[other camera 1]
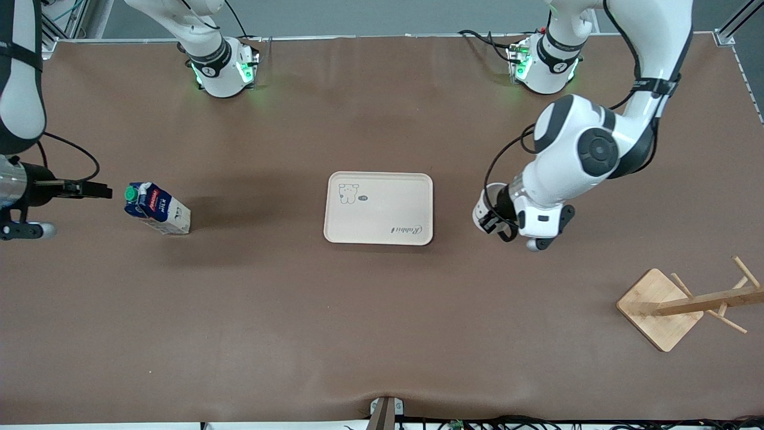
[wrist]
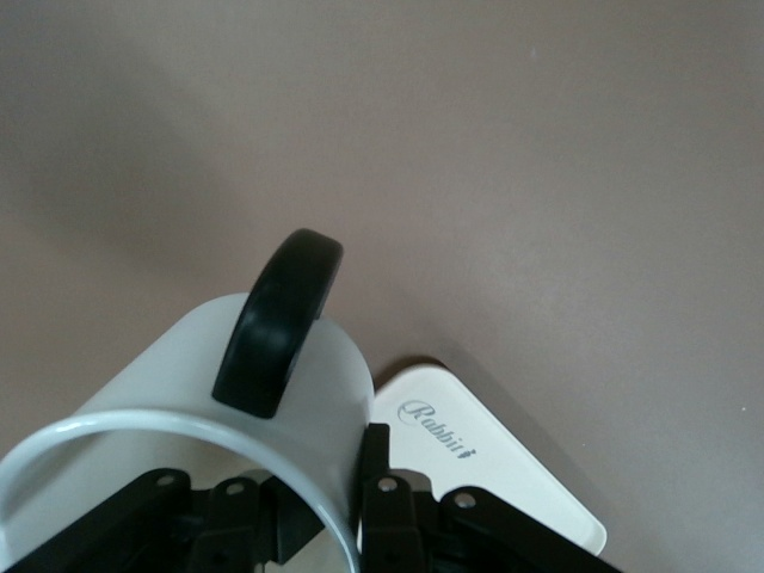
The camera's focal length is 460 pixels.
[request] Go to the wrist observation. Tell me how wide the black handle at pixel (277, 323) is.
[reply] roughly 0.6 in
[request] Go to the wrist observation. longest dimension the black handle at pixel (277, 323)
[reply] roughly 1.9 in
